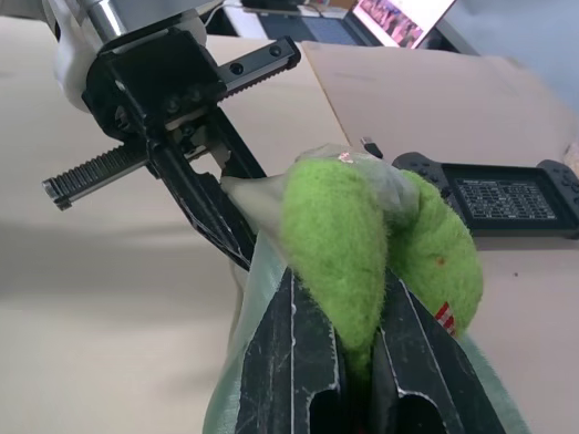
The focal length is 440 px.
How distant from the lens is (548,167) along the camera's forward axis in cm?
46.0

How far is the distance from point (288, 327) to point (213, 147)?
0.143 m

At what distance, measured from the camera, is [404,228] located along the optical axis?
0.101 m

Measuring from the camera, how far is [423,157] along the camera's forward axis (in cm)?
42.3

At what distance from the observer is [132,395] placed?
0.851 ft

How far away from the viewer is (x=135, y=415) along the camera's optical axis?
25.2 cm

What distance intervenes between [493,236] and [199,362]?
281 millimetres

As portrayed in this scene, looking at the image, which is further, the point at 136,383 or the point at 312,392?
the point at 136,383

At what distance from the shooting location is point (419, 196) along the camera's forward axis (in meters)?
0.100

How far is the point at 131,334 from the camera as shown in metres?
0.285

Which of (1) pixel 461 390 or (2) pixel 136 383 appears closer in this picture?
(1) pixel 461 390

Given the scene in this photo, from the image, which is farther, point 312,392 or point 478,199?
point 478,199

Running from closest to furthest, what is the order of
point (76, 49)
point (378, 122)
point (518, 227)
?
point (76, 49) → point (518, 227) → point (378, 122)

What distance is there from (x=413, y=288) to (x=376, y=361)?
4.6 cm

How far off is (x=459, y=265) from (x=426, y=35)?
3.087 ft

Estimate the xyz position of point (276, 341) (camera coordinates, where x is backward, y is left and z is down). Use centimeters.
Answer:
(-6.4, 0.2, 1.8)

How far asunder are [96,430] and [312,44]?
57.3cm

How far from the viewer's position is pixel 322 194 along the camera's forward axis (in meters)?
0.078

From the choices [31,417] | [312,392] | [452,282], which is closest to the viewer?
[312,392]

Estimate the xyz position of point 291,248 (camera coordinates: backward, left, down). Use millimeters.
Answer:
(-77, -1, 6)

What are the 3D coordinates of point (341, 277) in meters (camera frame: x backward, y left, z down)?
(-0.070, -0.008, 0.010)

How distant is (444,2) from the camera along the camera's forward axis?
905 mm

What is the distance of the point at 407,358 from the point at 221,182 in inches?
4.88
